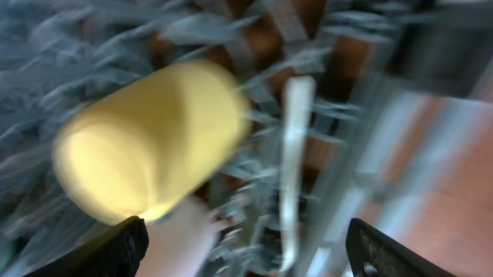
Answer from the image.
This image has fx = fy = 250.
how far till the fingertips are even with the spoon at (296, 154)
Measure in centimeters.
10.4cm
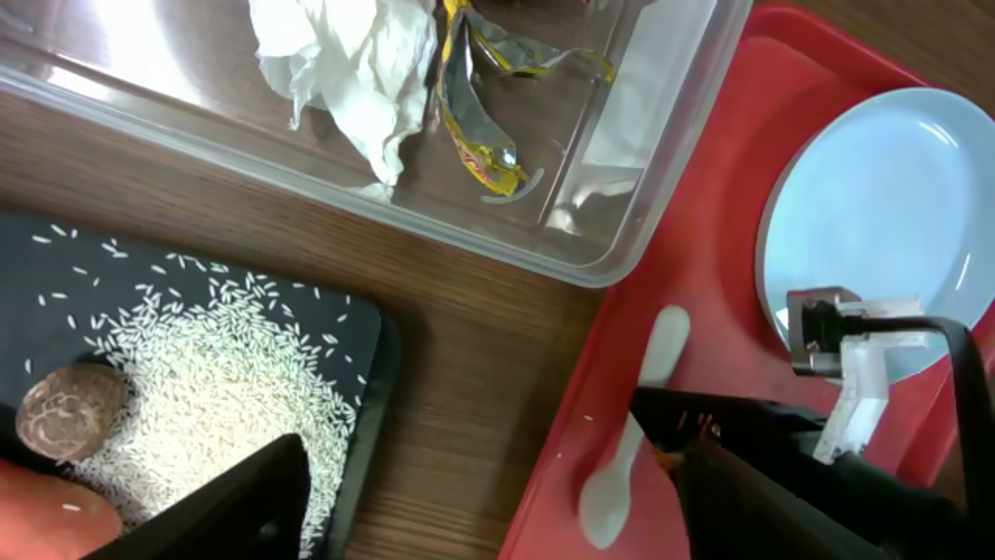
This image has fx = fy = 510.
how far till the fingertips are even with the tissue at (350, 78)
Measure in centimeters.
17.4cm
